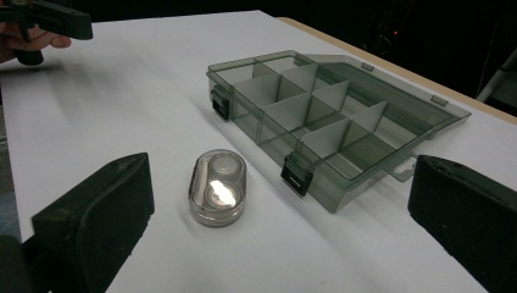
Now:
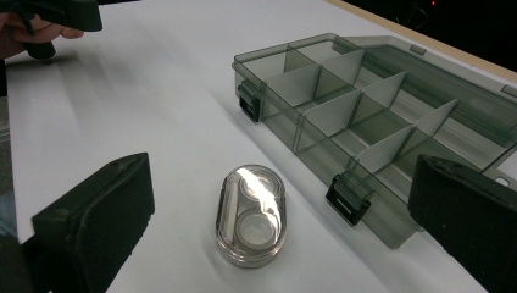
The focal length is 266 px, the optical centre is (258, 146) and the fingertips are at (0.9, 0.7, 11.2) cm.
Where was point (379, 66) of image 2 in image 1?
[330, 77]
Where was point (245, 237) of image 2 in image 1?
[213, 201]
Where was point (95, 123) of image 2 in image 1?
[82, 121]
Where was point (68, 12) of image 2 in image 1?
[65, 23]
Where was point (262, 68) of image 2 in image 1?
[233, 77]
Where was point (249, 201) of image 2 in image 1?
[217, 176]
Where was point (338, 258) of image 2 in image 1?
[288, 220]
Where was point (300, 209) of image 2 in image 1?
[260, 185]
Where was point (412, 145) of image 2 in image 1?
[356, 138]
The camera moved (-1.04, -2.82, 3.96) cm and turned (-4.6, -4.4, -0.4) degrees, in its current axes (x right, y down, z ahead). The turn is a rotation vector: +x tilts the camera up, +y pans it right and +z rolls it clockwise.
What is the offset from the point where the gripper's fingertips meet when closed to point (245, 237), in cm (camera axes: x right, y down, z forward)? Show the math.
In image 1: (213, 201)
Lens distortion: small
Without the rotation = (213, 201) rotated by (4.6, 4.4, 0.4) degrees = (234, 178)
Disparity in y = 178 - 237 = -59 px
Pixels from centre = 178 - 146 = 32 px
Depth = (focal length × move down - pixels from centre × move ahead) / disparity = (266 × (-2.82) - 32 × 3.96) / (-59) = (-750.12 - 126.72) / (-59) = -876.84 / (-59) = 14.9 cm
Right of the camera = (x - centre x) × depth / focal length = (245 - 258) × 14.9 / 266 = -0.7 cm
Down from the camera = (y - centre y) × depth / focal length = (237 - 146) × 14.9 / 266 = 5.1 cm
Offset = (right, down, depth) - fingertips = (-0.7, 5.1, 14.9) - (0.9, 0.7, 11.2) = (-1.6, 4.4, 3.7) cm
If I closed now, would that point be between the fingertips? no
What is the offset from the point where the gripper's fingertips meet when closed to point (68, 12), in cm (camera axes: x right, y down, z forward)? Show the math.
In image 1: (65, 23)
Lens distortion: small
Without the rotation = (65, 23) rotated by (4.6, 4.4, 0.4) degrees = (89, 2)
Disparity in x = 89 - 68 = 21 px
Pixels from centre = 89 - 258 = -169 px
Depth = (focal length × move right - pixels from centre × move ahead) / disparity = (266 × (-1.04) - (-169) × 3.96) / 21 = (-276.64 - (-669.24)) / 21 = 392.6 / 21 = 18.7 cm
Right of the camera ≈ -13.5 cm
Down from the camera ≈ -9.5 cm
Offset = (right, down, depth) - fingertips = (-13.5, -9.5, 18.7) - (0.9, 0.7, 11.2) = (-14.4, -10.2, 7.5) cm
If I closed now, would that point be between the fingertips? no
